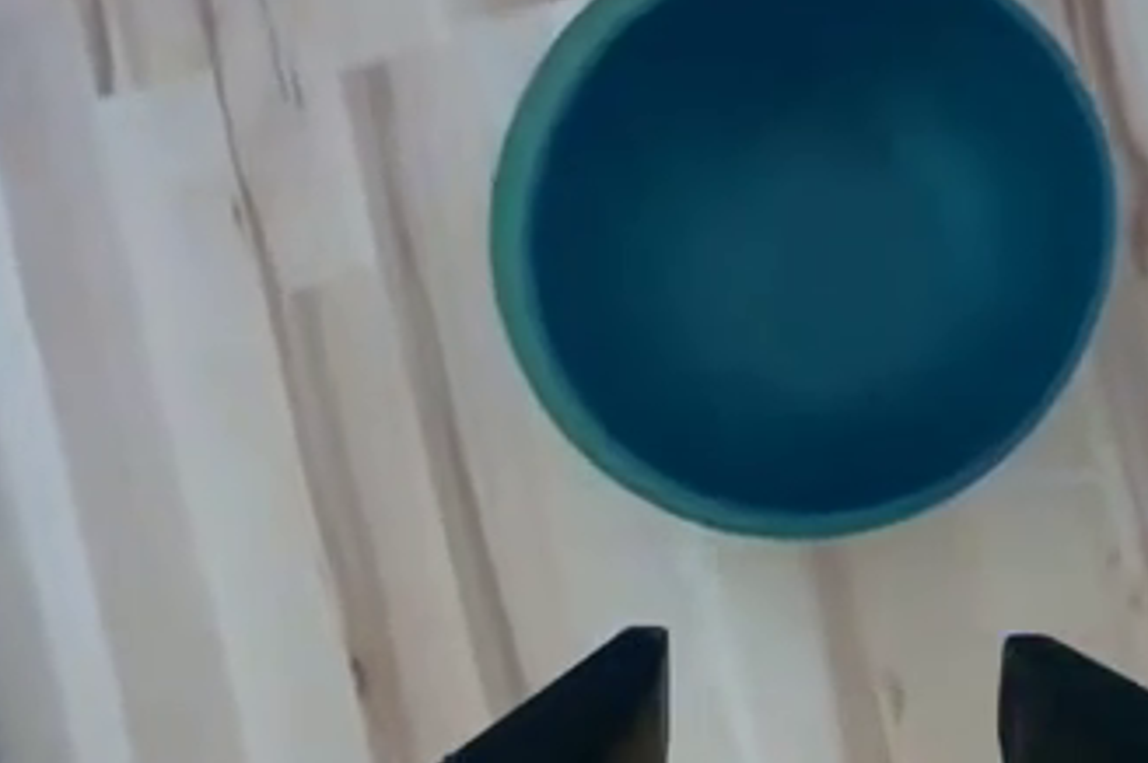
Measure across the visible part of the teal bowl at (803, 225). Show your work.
True span ≈ 16.2 cm
Edges: (491, 227), (1114, 227)
Span in pixels = 1114 - 491 = 623 px
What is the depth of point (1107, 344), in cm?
37.9
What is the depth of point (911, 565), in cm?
38.3
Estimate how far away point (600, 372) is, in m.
0.298
